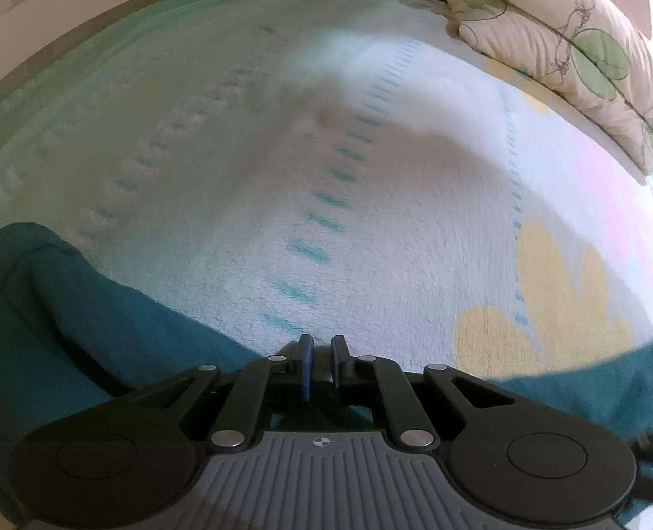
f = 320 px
I wonder if the surface at x=382, y=389 is further away from the camera than the surface at x=382, y=61. Answer yes or no.
Answer: No
Between the surface at x=560, y=365 and the surface at x=505, y=251, which is nearer the lens?
Answer: Going with the surface at x=560, y=365.
How far does the surface at x=561, y=271 lie from the point of view of this shot?
Answer: The surface at x=561, y=271 sits about 7.8 inches away.
